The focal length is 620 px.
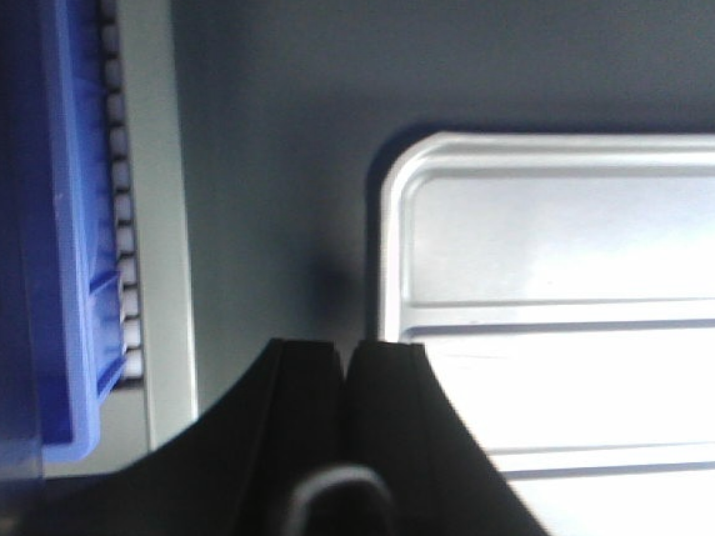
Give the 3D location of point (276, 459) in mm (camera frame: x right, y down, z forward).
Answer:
(-11, 25, 82)

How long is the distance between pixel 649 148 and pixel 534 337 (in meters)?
0.070

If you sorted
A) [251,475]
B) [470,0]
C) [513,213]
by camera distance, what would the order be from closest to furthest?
[251,475], [470,0], [513,213]

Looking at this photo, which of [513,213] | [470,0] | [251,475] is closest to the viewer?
[251,475]

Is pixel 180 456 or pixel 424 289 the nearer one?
pixel 180 456

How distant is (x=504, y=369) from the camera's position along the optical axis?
215mm

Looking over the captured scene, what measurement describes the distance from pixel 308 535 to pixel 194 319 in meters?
0.120

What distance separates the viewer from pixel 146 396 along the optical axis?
0.592ft

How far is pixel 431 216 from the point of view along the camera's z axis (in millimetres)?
199

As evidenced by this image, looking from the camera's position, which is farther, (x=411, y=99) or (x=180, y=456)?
(x=411, y=99)

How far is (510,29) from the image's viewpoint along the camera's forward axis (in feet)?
0.570

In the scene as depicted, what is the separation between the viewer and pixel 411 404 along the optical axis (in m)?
0.098

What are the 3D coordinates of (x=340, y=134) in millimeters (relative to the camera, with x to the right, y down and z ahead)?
(-5, -39, 180)

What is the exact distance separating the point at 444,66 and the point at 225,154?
6.8 cm

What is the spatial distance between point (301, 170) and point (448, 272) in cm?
6.1

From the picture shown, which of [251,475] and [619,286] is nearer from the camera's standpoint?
[251,475]

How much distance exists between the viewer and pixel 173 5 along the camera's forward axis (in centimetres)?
16.6

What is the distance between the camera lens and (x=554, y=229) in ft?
0.678

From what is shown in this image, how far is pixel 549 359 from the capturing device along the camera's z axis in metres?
0.214

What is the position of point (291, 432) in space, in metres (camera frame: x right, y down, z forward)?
(-0.009, 0.024, 0.089)

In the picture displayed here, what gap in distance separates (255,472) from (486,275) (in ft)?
0.479

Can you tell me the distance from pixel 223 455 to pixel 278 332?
0.111m

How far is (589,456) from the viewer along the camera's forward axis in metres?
0.219
